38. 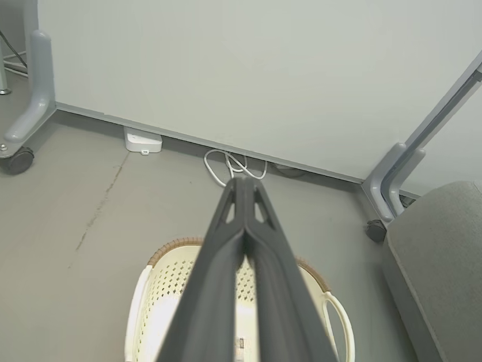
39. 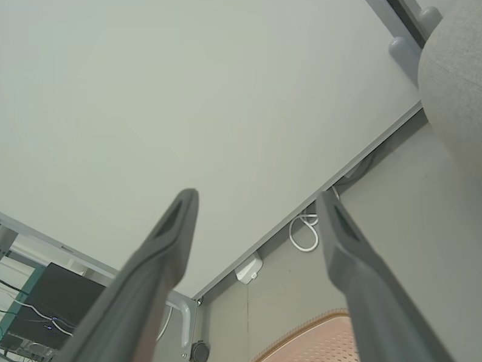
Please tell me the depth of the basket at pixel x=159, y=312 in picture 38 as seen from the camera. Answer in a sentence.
The camera is 49.1 centimeters from the basket at pixel x=159, y=312 in picture 38.
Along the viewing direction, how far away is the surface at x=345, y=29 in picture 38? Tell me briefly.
Around 58.6 centimeters.
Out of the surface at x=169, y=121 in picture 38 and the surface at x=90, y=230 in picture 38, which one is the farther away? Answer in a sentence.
The surface at x=169, y=121 in picture 38 is the more distant one.
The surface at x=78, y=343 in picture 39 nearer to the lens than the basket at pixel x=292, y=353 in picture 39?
yes
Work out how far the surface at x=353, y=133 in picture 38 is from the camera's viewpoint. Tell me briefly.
77.7 centimeters.
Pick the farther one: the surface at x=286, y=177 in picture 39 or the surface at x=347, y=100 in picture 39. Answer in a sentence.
It would be the surface at x=286, y=177 in picture 39.
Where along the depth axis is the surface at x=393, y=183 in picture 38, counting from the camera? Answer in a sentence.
It's roughly 90.2 centimeters from the lens.
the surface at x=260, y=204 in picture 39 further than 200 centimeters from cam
no
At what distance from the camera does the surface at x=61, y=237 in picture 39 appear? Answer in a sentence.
It's 85.1 centimeters away.
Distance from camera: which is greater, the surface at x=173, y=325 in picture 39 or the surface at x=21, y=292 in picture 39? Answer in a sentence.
My answer is the surface at x=21, y=292 in picture 39.
